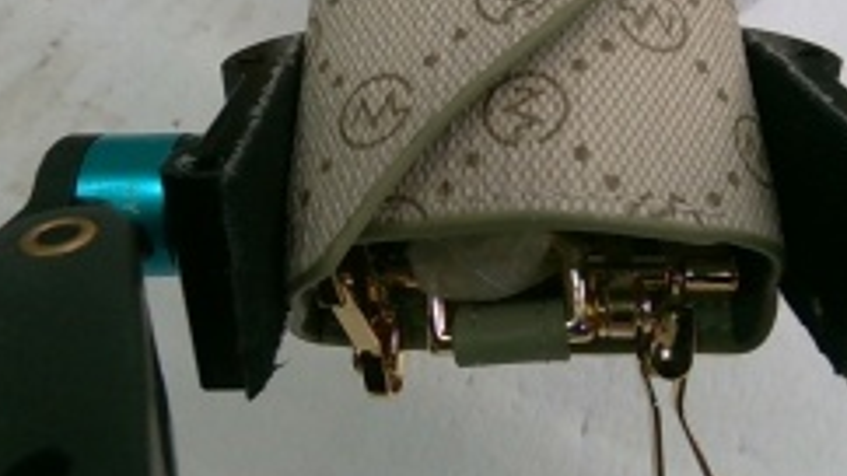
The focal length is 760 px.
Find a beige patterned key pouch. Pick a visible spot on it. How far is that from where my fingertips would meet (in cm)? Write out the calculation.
Where the fingertips would meet: pixel (521, 173), depth ≈ 11.2 cm
Beige patterned key pouch: pixel (530, 110), depth ≈ 8.7 cm
Ahead = object depth - fingertip depth = 8.7 - 11.2 = -2.5 cm
Right of the fingertips ≈ -0.1 cm
Down from the fingertips ≈ -0.9 cm
Distance = √(ahead² + right² + down²) = √((-2.5)² + (-0.1)² + (-0.9)²) = 2.7 cm
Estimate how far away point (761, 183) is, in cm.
9.2
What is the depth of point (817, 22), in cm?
25.6
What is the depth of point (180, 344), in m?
0.179
